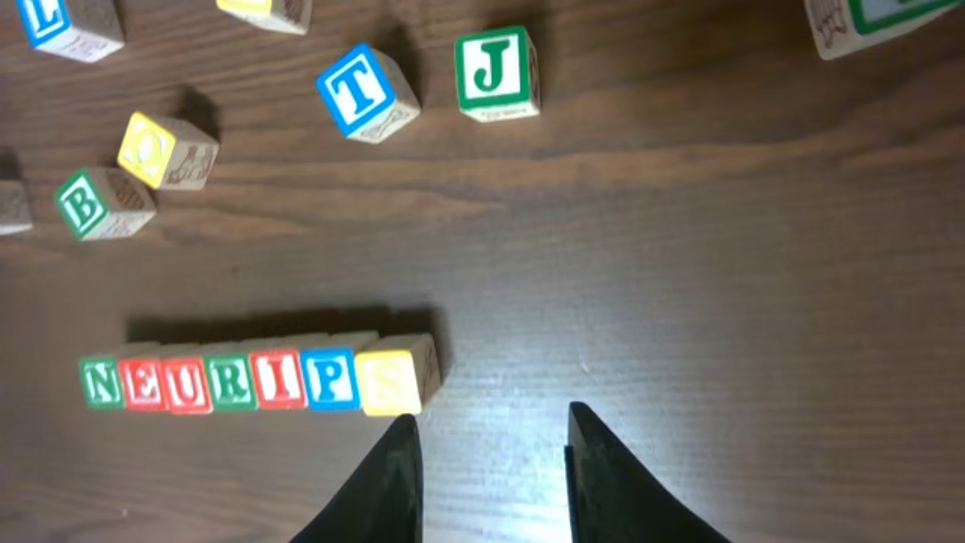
**Question:** Along the approach direction, how far is the yellow-lettered cube near column 397, row 364 past the fingertips (centimetres)? Number only.
**Answer:** 11.5

**Question:** Relative to my gripper, is the green-faced block near column 226, row 367 on the left or the right?
**Answer:** left

**Question:** Please say if the yellow-lettered cube near column 397, row 364 is on the left or right of the tool.
**Answer:** left

